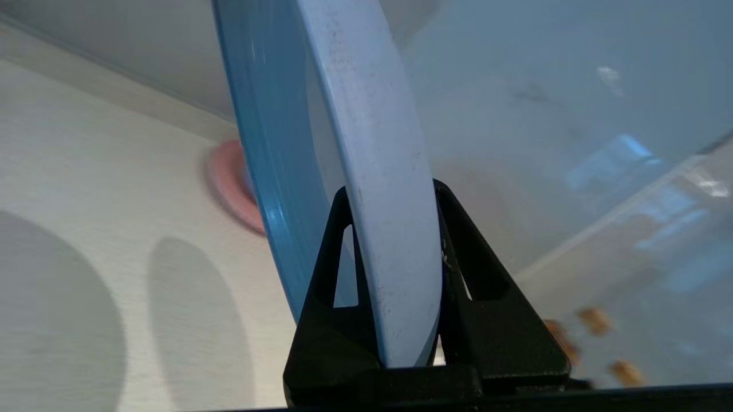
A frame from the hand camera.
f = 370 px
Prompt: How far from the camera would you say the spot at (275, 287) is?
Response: 49.6 cm

